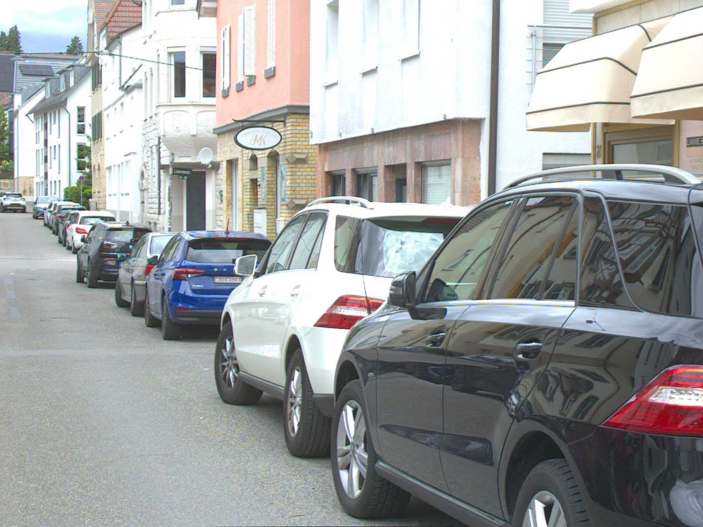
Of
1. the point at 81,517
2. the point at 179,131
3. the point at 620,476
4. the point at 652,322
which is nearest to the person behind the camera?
the point at 620,476

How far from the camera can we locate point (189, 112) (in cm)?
5322

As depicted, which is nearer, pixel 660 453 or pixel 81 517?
pixel 660 453

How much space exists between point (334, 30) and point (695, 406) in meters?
23.3

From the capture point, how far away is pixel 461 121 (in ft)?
65.7

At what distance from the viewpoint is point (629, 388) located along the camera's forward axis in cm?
461

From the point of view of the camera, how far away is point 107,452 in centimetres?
1035

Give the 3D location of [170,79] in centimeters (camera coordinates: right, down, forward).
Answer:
(-729, -736, 6040)

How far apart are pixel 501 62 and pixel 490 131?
902mm

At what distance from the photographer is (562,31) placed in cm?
1996

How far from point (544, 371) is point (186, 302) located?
47.4ft

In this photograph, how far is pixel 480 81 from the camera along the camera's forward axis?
19.4 metres

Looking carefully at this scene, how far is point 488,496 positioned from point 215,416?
6.53 meters

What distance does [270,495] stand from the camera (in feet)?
29.0

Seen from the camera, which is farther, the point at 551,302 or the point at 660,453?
the point at 551,302

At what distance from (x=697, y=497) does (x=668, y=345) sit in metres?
0.45

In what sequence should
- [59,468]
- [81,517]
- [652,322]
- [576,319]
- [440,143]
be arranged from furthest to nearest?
1. [440,143]
2. [59,468]
3. [81,517]
4. [576,319]
5. [652,322]

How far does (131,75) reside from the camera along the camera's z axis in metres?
76.3

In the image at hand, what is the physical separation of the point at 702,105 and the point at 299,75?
20847 millimetres

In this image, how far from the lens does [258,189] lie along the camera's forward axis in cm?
3725

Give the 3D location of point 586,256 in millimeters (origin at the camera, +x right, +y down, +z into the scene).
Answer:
(847, -26, 5431)

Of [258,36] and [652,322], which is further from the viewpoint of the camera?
[258,36]

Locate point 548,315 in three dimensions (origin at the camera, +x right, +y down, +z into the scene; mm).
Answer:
(732, 191, 5608)
